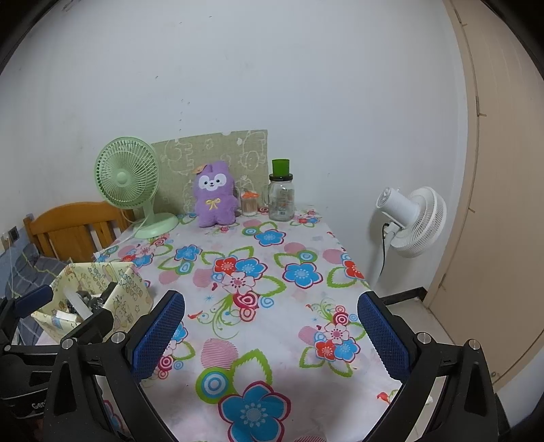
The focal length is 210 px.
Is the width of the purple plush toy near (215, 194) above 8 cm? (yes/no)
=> Yes
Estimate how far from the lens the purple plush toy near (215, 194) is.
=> 61.8 cm from the camera.
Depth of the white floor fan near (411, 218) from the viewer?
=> Looks like 63.0 cm.
